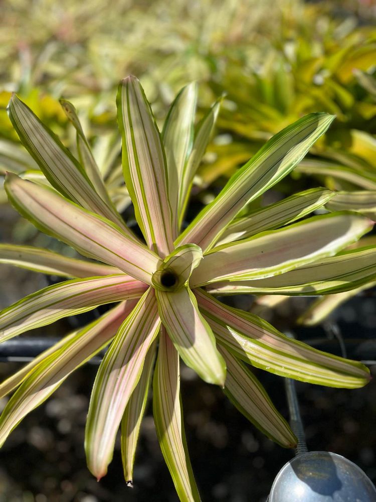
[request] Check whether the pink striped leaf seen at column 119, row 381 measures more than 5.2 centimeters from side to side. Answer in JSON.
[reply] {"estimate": false}
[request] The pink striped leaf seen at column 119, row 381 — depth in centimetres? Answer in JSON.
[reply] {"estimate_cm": 48.1}
